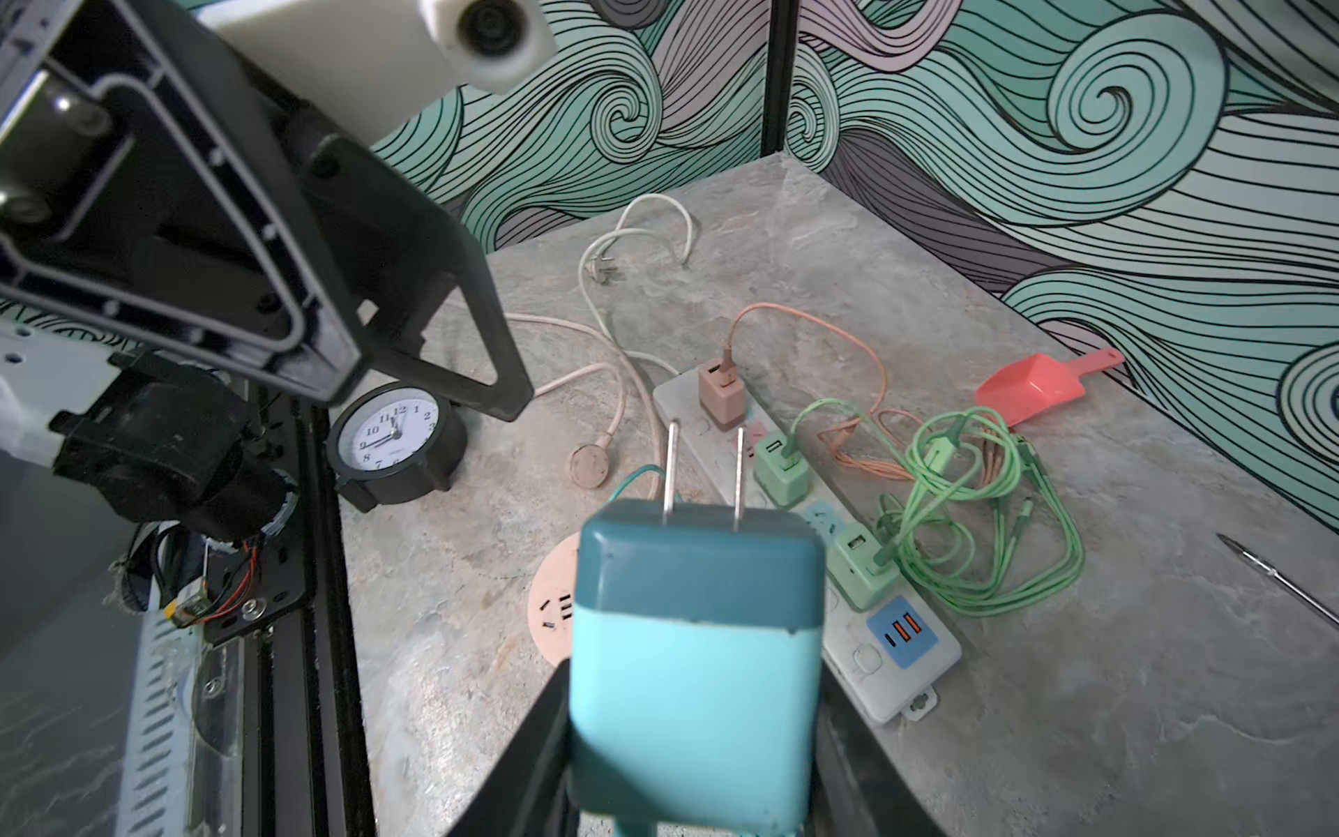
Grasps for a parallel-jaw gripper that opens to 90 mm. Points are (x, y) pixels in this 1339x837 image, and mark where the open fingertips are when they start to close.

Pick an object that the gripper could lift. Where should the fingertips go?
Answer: [[897, 437], [975, 531]]

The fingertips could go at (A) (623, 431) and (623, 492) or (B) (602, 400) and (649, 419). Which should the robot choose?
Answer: B

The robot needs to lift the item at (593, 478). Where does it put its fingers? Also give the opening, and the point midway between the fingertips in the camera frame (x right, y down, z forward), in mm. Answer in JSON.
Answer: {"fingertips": [[561, 462], [637, 449]], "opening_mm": 70, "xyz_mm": [-81, 38, 431]}

